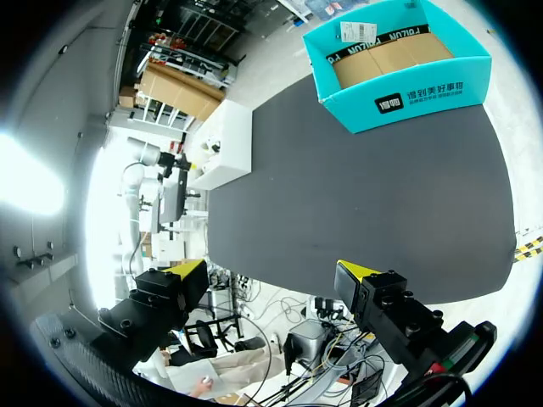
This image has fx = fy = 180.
Query: i need the depth for the point at column 274, row 345
Use m. Format: JSON
Result: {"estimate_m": 1.33}
Query: Estimate the distance from the camera to the point at column 174, row 64. Use m. Format: JSON
Result: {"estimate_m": 2.15}
Query: From the camera, how far is the point at column 321, row 331? Use m. Format: JSON
Result: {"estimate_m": 0.90}
Query: Distance of the point at column 243, row 323 from the lens? Use m. Format: JSON
Result: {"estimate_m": 1.81}
Query: Which is further off, the point at column 237, row 342 or the point at column 178, row 260? Format: JSON
Result: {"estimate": "point at column 178, row 260"}
Query: Let me know the depth of the point at column 285, row 326. Use m. Format: JSON
Result: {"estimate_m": 1.37}
